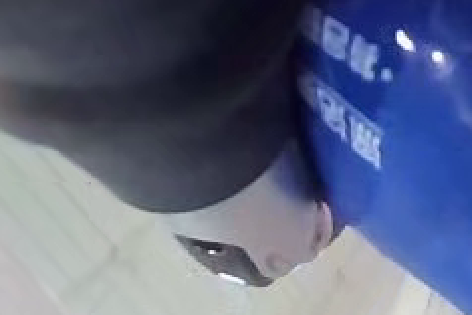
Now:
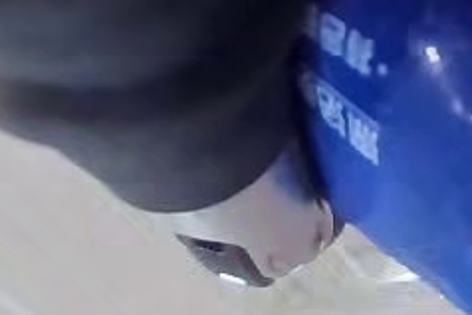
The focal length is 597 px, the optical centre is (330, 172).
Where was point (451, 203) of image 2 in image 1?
on the gripper
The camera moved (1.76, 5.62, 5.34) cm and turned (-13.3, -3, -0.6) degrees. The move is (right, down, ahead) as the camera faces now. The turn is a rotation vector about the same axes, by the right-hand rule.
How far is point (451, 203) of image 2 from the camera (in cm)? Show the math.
In image 1: it moves with the camera, so can't triangulate
Estimated depth ≈ 6.9 cm
